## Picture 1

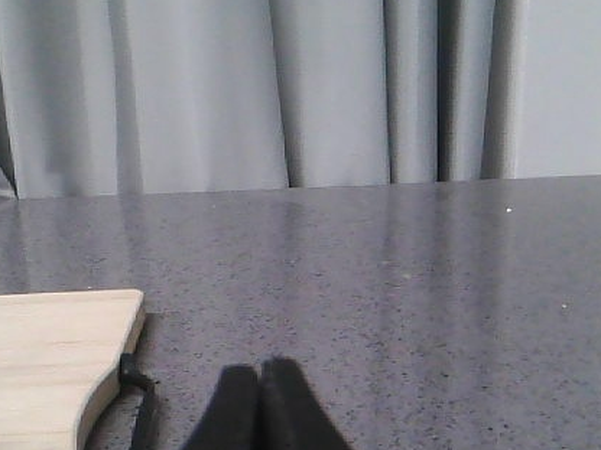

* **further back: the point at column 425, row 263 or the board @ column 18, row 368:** the point at column 425, row 263
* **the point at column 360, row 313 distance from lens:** 17.6 inches
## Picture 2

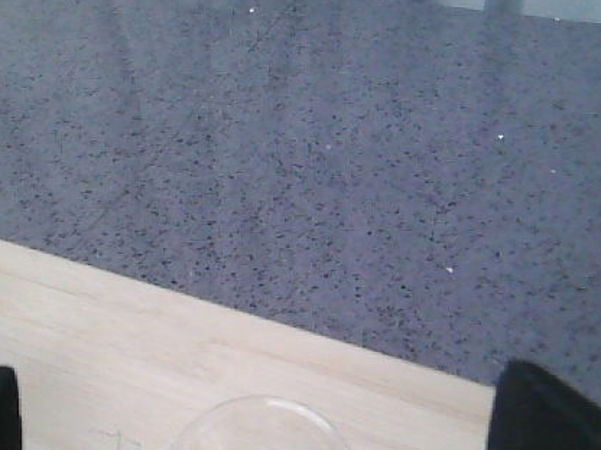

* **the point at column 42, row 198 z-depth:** 14.7 inches
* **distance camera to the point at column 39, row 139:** 16.4 inches
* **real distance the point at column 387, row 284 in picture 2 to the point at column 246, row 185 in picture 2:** 4.0 inches
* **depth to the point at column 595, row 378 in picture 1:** 14.4 inches
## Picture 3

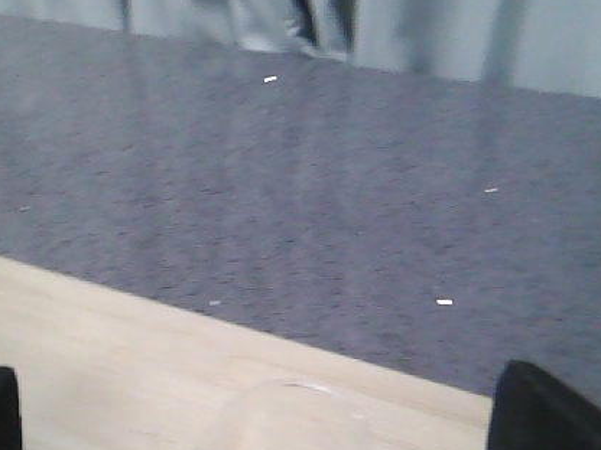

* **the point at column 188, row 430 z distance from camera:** 11.4 inches
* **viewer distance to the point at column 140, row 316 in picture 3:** 13.5 inches
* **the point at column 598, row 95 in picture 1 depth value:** 28.8 inches
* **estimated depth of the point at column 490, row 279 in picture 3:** 15.2 inches
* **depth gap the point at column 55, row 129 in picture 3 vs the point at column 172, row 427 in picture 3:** 9.6 inches
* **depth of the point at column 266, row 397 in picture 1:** 3.9 inches
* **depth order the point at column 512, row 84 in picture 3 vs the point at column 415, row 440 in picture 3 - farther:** the point at column 512, row 84 in picture 3
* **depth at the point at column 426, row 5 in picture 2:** 20.6 inches
